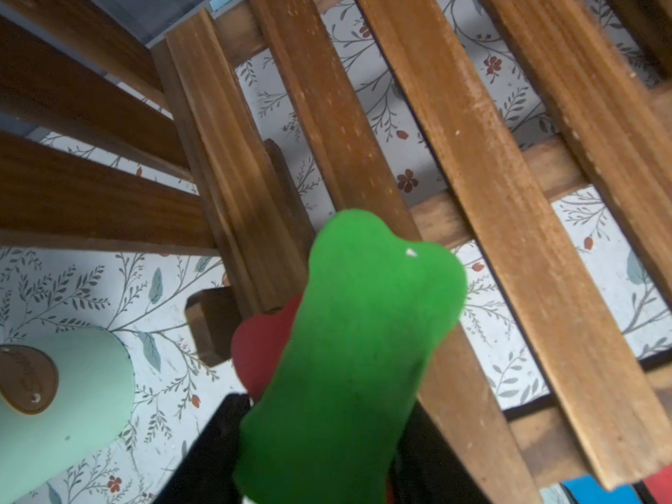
Input: Find the gripper displacement, left-right and up-down in the camera view, that aligns it with the green whiteboard eraser located at [348, 360].
Output: right: 0.007 meters and up: 0.028 meters
Input: Please tell me the depth of the green whiteboard eraser located at [348, 360] as seen from the camera.
Output: ~0.074 meters
